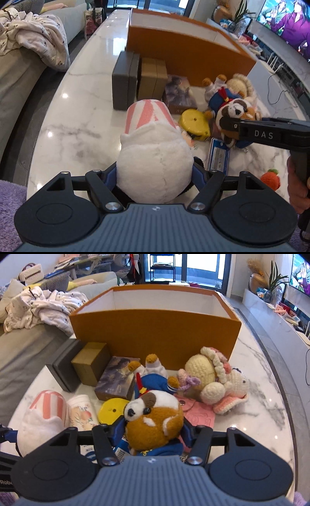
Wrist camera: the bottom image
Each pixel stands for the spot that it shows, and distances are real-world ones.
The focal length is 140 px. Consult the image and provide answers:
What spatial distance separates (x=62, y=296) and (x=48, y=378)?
77.3 centimetres

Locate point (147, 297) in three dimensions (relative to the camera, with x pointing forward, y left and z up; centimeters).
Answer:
(35.0, 1.5, 24.1)

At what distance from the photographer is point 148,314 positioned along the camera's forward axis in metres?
0.20

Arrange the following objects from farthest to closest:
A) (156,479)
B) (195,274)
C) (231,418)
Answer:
(195,274) → (231,418) → (156,479)

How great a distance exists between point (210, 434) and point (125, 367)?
0.20 m

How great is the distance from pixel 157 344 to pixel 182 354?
1.74 inches

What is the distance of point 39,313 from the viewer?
54.2 cm

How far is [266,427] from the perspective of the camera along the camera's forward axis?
18.7cm

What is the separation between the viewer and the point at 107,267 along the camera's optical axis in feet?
5.64

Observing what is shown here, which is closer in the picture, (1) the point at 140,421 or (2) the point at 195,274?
(1) the point at 140,421

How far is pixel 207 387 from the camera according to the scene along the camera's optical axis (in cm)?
18.3

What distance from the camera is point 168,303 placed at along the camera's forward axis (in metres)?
0.35

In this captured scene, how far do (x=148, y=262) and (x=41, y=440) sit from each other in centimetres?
299.4

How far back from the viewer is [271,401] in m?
0.22

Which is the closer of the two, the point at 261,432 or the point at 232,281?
the point at 261,432

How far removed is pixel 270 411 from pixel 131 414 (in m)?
0.25

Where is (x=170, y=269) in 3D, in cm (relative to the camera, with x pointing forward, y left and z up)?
(184.2, -28.7, 192.4)

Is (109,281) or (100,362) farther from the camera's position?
(109,281)

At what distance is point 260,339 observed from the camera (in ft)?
3.67

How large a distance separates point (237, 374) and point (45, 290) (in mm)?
1114

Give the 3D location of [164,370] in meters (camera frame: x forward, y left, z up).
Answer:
(0.190, -0.015, 0.018)

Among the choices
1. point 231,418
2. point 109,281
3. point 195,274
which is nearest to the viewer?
point 231,418

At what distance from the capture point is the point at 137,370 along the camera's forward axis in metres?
0.19
